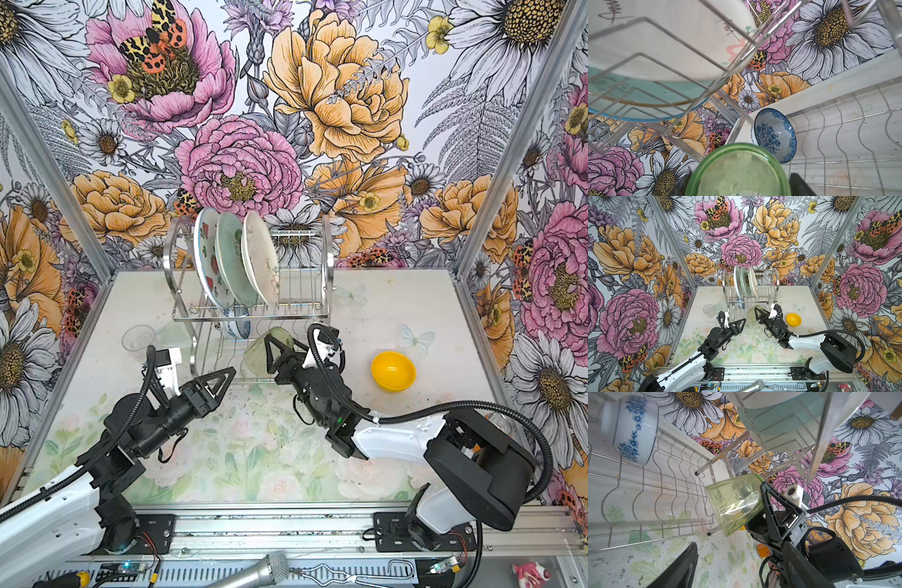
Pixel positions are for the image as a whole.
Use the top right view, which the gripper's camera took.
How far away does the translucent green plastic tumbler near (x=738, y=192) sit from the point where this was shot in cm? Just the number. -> 7.3
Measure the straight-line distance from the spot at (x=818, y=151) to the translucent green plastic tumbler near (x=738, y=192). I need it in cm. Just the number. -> 24.1
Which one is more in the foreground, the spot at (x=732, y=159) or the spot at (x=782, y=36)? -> spot at (x=732, y=159)
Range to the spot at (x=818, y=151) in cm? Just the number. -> 26.1
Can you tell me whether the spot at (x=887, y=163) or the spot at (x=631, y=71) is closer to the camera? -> spot at (x=631, y=71)
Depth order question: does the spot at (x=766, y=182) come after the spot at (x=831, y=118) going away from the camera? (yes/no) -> No
